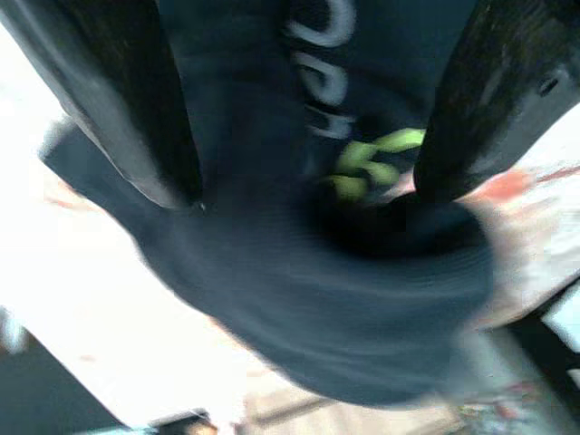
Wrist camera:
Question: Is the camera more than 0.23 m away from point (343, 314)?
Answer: no

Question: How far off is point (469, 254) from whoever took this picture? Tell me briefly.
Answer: Depth: 0.087 m.

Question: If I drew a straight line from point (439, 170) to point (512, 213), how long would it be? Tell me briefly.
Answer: Straight line: 0.342 m.

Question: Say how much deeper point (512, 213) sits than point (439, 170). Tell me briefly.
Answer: Close to 0.283 m.

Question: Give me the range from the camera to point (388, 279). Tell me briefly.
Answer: Close to 0.088 m.

